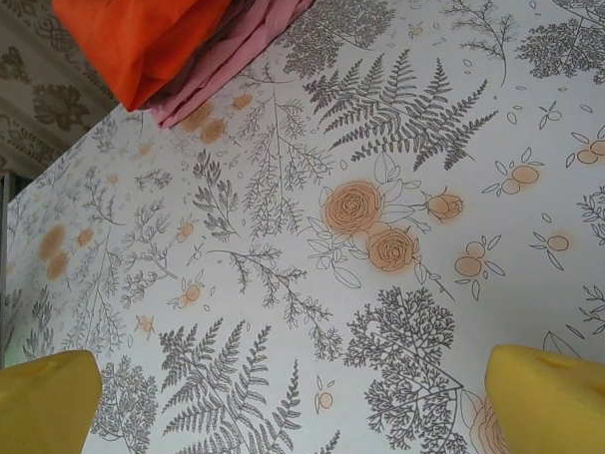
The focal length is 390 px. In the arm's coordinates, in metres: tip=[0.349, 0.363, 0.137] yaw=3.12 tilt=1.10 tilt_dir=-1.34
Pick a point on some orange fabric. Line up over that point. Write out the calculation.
Orange fabric: at (138, 29)
Where the gripper would land: (402, 421)
Gap right in the image ≈ -0.139 m
Gap up in the image ≈ 0.279 m
Image right, in the arm's axes = (cos(yaw), sin(yaw)) = (cos(3.12), sin(3.12)) = (-1.000, 0.022)
Image up, in the arm's axes = (-sin(yaw), cos(yaw)) = (-0.022, -1.000)
Move = gap right · image right + gap up · image up = -0.139 · (-1.000, 0.022) + 0.279 · (-0.022, -1.000) = (0.133, -0.282) m
Target = tip + move = (0.349, 0.363) + (0.133, -0.282) = (0.482, 0.081) m
Distance to move = √(0.133² + (-0.282)²) = 0.312 m
Lined up already (within 0.02 m)? 0.312 ≥ 0.02, so no
